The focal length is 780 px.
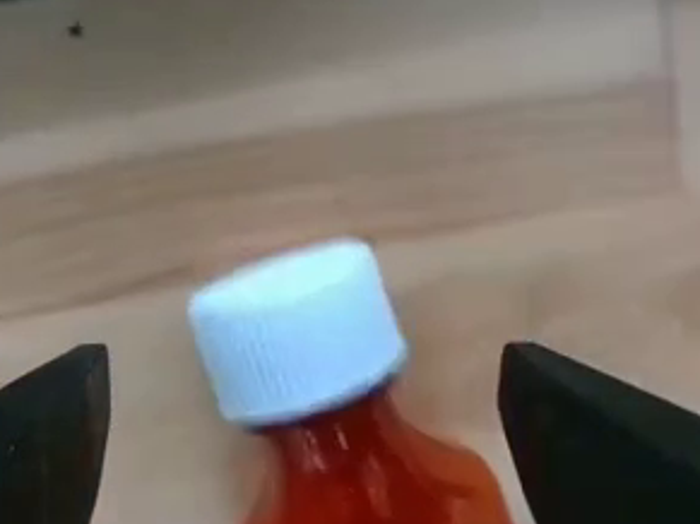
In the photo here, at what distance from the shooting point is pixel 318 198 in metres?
0.13

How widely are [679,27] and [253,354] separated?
0.09m

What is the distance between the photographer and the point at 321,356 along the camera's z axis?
11.8cm

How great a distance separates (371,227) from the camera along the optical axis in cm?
13.6

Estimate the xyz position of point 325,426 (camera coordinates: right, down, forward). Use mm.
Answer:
(-4, 25, 121)

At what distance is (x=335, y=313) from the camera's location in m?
0.12

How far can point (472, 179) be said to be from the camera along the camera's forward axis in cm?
13.7

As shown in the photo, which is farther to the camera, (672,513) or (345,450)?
(345,450)

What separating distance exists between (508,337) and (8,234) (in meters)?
0.09

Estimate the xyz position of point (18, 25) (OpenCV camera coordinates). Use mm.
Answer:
(-55, -39, 122)

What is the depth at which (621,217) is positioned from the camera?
0.14m

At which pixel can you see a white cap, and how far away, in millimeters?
(299, 335), 117 millimeters

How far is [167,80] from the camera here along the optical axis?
12.7 centimetres

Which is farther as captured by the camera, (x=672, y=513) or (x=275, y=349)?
(x=275, y=349)

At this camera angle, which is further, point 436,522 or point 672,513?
point 436,522

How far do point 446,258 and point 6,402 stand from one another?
0.264 feet

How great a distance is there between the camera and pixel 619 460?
0.08m
